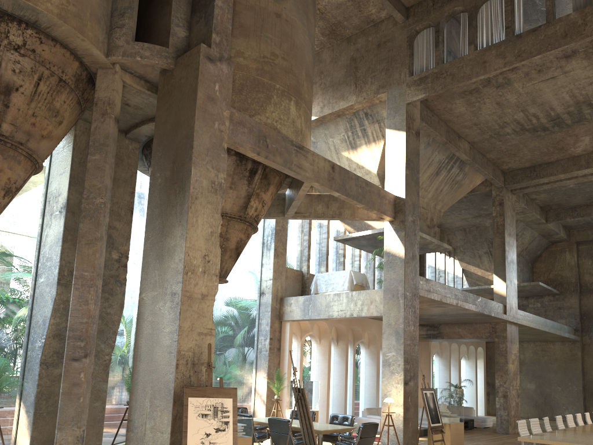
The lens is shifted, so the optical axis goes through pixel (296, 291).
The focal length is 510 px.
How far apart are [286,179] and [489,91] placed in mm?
6114

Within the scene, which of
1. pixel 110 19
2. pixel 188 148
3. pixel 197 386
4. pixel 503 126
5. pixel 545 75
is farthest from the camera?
pixel 503 126

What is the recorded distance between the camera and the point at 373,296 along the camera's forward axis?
531 inches

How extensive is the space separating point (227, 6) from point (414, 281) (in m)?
7.65

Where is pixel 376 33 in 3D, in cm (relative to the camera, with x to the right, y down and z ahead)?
(223, -721, 1425)

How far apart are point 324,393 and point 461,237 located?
12.0 meters

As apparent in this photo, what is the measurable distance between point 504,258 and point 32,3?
53.0 feet

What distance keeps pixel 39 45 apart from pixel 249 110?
146 inches

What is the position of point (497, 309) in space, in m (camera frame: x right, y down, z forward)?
(6.90, 0.63, 17.49)

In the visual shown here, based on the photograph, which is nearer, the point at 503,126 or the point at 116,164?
the point at 116,164

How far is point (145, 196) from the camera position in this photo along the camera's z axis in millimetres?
48257

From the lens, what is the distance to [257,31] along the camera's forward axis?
997cm

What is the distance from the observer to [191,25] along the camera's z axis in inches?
318

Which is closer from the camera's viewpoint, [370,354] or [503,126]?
[503,126]

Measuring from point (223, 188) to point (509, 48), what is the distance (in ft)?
26.7

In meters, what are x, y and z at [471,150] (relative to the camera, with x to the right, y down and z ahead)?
(5.70, -4.58, 16.62)

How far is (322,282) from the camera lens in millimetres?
15611

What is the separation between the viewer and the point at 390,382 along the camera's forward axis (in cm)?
1234

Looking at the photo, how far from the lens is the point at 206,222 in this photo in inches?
287

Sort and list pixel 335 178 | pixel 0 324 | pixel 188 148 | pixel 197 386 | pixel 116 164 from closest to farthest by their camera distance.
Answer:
pixel 197 386, pixel 188 148, pixel 116 164, pixel 335 178, pixel 0 324

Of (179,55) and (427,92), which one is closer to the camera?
(179,55)

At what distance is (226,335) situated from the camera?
55.9 m

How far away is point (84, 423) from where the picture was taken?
24.0ft
